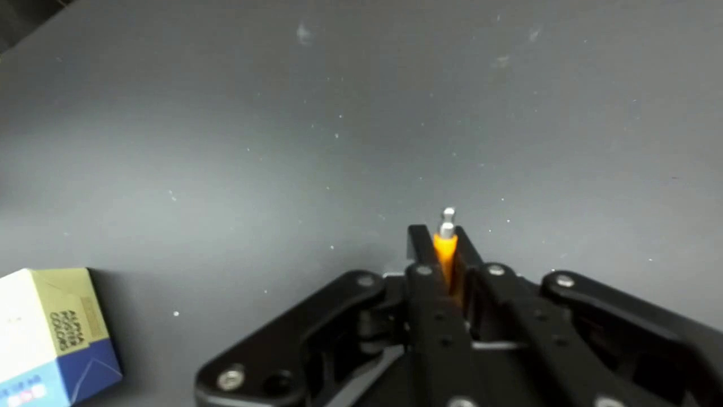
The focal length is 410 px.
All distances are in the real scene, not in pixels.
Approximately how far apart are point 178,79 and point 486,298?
24.2 centimetres

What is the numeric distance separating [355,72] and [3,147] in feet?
0.76

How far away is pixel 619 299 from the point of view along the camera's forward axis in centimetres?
11.2

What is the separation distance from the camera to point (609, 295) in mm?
114

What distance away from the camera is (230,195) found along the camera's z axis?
10.09 inches

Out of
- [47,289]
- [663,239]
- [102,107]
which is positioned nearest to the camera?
[47,289]

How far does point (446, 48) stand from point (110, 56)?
0.721ft

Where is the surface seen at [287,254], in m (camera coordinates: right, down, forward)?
(-0.046, 0.030, 0.250)

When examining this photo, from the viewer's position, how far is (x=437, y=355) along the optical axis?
8.4cm

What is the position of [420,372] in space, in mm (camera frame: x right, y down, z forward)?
(11, 33, 81)

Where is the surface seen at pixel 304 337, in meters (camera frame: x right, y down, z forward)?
(-0.014, 0.031, 0.096)

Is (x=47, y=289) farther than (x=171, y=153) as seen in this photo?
No

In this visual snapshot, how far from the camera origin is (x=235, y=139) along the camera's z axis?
0.858ft

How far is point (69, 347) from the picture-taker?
21.3 cm

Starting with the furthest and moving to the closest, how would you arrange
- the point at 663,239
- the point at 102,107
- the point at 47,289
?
the point at 102,107, the point at 663,239, the point at 47,289

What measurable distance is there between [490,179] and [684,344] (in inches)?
6.52

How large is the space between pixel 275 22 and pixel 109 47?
111 millimetres

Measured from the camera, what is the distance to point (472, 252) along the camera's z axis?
14.3cm

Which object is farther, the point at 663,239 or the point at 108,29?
the point at 108,29

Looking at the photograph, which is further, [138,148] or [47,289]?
[138,148]

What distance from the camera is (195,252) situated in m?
0.25

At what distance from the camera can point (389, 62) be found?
266mm

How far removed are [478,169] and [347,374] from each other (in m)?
0.17
